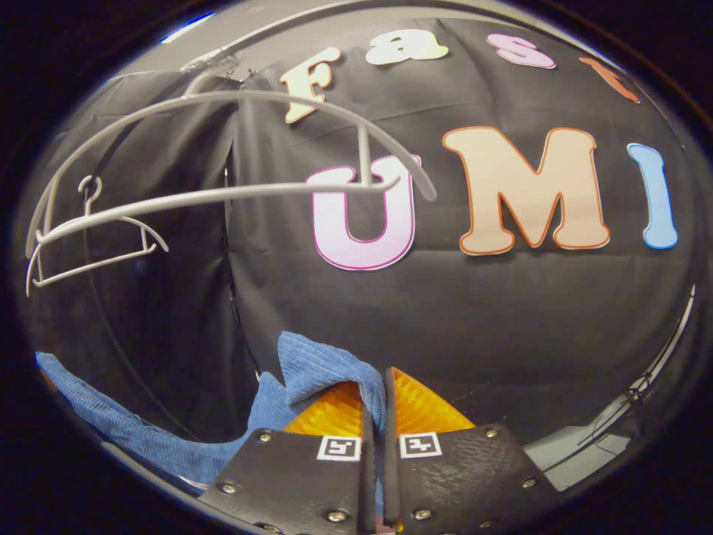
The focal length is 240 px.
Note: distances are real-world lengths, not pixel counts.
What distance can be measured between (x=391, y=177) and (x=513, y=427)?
87.6 centimetres

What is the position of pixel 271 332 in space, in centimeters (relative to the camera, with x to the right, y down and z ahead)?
(-29.4, 24.9, 74.5)

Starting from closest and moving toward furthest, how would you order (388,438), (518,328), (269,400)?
(388,438) → (269,400) → (518,328)

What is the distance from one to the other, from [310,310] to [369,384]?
0.578 meters

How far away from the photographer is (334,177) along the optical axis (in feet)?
1.910

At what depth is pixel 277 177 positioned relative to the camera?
26.67 inches

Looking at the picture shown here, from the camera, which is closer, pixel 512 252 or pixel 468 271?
pixel 512 252

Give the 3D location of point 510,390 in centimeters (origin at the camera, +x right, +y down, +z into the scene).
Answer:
(38.2, 35.3, 42.4)

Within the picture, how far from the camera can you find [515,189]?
364mm

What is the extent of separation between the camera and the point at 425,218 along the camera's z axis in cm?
48.6

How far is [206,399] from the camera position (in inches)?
24.98

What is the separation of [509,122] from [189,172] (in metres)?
0.954

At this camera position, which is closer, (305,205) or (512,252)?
(512,252)

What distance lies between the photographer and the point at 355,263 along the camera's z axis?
574 mm

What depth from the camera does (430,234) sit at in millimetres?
486

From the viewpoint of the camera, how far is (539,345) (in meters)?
0.384

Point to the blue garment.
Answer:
[309,368]

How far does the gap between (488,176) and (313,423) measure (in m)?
0.498

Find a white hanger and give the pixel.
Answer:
[223,189]
